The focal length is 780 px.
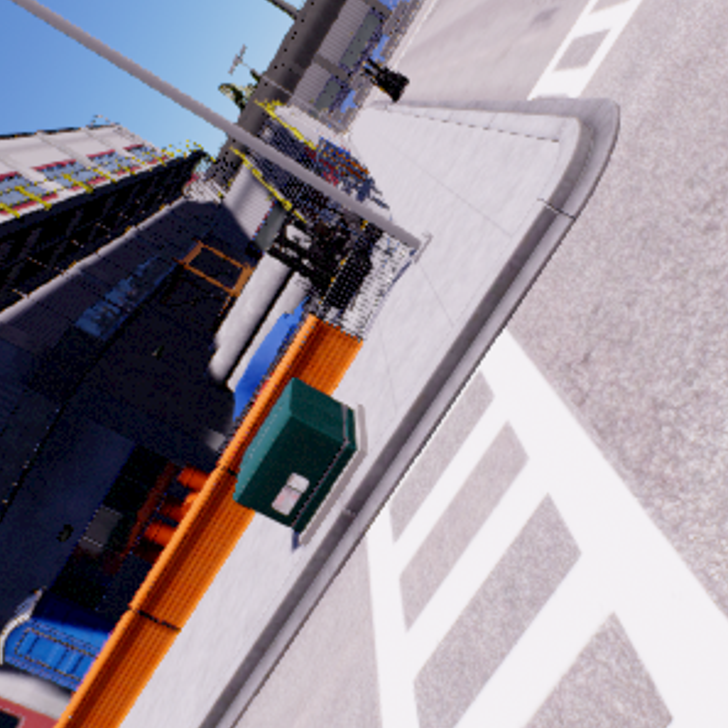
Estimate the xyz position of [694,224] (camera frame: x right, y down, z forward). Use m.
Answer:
(2.54, -1.08, 5.78)

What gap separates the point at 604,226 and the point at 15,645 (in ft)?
69.5

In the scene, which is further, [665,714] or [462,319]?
[462,319]

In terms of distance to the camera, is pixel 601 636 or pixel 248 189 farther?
pixel 248 189

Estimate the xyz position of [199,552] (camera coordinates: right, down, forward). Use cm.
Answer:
(-293, 338, 1466)

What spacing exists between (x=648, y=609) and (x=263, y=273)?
2410 cm

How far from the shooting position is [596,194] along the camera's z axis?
792cm

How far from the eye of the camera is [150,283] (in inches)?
1104

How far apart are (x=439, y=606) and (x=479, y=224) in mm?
5706

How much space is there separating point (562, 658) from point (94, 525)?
21141mm

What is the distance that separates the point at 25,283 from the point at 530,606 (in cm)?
2337

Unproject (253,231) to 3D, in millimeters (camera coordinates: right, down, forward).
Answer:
(-6162, -7629, 44768)

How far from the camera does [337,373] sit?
539 inches

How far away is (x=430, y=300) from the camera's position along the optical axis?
1087 cm

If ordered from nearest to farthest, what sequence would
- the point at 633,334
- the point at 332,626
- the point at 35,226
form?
the point at 633,334
the point at 332,626
the point at 35,226

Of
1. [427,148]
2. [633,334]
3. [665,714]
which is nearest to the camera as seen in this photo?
[665,714]

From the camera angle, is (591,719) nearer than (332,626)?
Yes

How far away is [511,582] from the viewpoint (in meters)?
5.67

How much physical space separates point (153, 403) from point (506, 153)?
14744mm

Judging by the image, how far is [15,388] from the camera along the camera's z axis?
22.1 meters

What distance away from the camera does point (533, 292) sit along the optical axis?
817 centimetres

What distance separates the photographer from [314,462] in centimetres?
987

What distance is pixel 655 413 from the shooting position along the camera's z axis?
505cm
